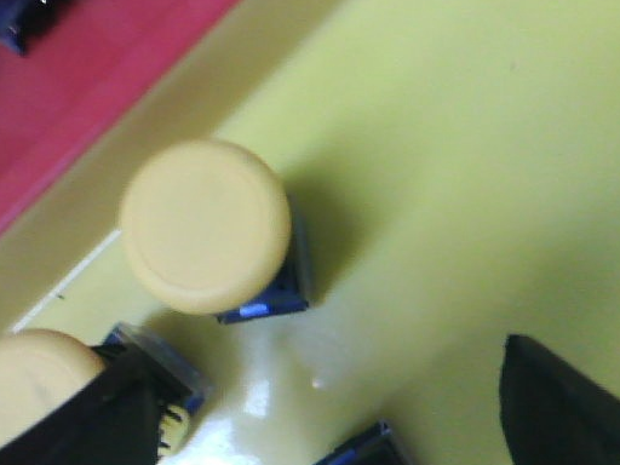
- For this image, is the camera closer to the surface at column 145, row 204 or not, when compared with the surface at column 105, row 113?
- Yes.
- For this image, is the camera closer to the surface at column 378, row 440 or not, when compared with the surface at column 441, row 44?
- Yes.
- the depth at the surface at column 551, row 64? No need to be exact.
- 0.20 metres.
